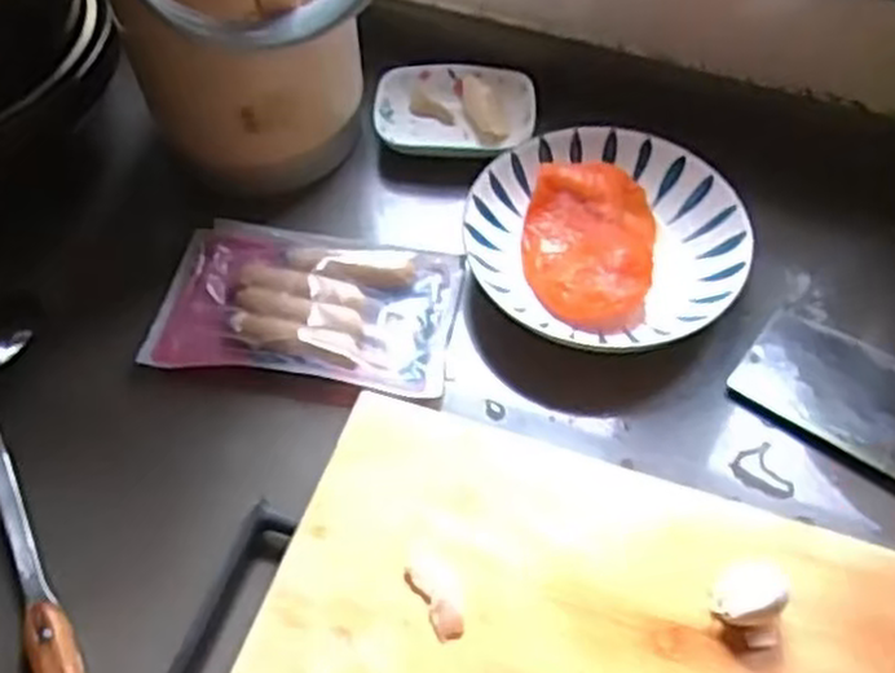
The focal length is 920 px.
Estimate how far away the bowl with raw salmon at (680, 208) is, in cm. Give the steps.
Edges: (463, 239), (753, 239)
True span ≈ 18.8 cm
Span in pixels = 753 - 463 = 290 px
Depth = focal length × true span / span in pixels = 920 × 18.8 / 290 = 59.6 cm
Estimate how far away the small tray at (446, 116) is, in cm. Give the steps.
Edges: (372, 110), (537, 110)
True span ≈ 12.0 cm
Span in pixels = 537 - 372 = 165 px
Depth = focal length × true span / span in pixels = 920 × 12.0 / 165 = 66.9 cm
